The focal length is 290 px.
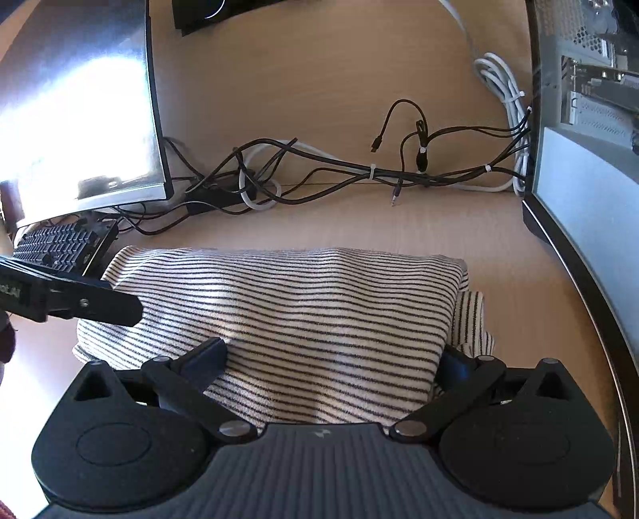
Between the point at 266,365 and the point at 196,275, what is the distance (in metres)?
0.085

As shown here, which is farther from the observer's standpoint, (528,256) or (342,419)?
(528,256)

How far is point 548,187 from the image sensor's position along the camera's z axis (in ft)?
0.807

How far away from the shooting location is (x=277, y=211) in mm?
393

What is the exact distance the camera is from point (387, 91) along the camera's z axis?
331 mm

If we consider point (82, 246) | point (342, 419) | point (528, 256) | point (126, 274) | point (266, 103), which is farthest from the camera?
point (266, 103)

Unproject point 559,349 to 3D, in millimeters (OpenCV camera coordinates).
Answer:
(175, 55, 166)

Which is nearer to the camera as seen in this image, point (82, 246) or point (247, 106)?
point (82, 246)

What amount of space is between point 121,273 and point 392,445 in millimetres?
249

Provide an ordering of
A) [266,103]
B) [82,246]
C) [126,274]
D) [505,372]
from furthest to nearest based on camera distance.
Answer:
[266,103], [82,246], [126,274], [505,372]

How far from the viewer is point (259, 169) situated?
388mm

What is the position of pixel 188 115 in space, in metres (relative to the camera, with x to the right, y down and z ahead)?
(-0.226, -0.269, 0.425)

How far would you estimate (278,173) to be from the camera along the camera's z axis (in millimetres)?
426

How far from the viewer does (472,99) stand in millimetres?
304

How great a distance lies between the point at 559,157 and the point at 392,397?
0.284m

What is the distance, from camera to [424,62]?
29.4cm

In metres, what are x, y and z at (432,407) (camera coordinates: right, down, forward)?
(0.027, 0.032, 0.064)

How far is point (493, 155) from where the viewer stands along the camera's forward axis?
0.331m

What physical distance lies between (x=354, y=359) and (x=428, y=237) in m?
0.219

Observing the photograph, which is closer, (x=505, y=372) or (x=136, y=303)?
(x=505, y=372)

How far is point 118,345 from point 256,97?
14.92 inches

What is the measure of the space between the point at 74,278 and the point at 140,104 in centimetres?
18.4

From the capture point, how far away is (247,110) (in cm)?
39.7
